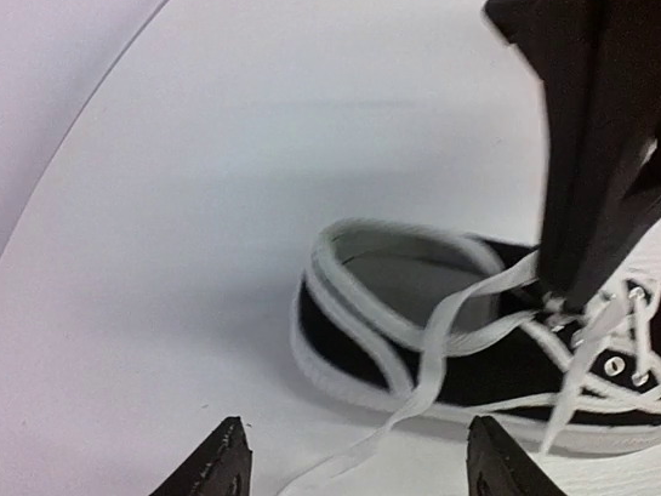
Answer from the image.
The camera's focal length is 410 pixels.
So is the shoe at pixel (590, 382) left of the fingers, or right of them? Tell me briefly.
Should be right.
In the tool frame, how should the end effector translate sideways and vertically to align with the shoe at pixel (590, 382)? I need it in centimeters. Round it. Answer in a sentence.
You'd move 10cm right and 4cm down.
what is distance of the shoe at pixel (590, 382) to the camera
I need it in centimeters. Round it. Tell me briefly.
Somewhere near 15cm.
